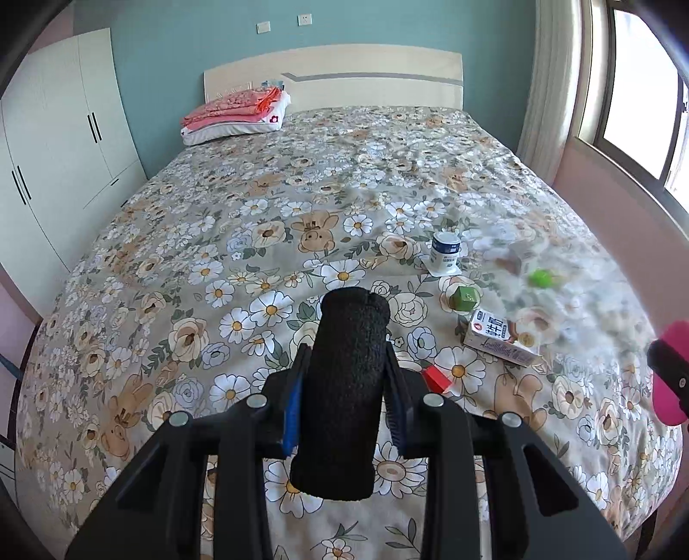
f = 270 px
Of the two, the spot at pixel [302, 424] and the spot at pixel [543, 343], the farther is the spot at pixel [543, 343].
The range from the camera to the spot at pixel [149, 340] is 15.0 in.
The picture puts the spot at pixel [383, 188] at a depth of 27.0 in.
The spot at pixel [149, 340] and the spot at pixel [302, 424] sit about 18.2 in from each other.
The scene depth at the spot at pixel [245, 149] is 41.6 in.
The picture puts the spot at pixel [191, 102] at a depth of 53.6 in.
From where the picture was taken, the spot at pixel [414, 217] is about 23.1 in away.
